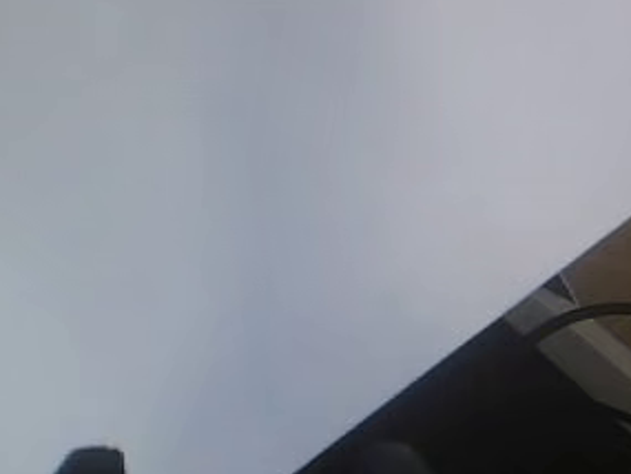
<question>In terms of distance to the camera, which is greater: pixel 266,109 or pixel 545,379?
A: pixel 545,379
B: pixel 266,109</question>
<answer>A</answer>
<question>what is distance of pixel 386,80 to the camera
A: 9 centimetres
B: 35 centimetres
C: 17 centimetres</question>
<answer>B</answer>
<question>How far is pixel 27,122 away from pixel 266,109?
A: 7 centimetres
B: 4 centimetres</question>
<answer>A</answer>
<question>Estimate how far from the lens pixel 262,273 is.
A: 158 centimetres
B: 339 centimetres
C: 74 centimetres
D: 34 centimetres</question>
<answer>D</answer>
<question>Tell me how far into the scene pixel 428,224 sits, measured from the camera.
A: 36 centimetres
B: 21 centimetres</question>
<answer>A</answer>
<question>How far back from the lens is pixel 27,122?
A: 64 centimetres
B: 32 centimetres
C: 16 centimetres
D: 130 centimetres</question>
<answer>B</answer>
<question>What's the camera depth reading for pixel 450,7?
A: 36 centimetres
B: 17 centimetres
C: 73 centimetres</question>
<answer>A</answer>
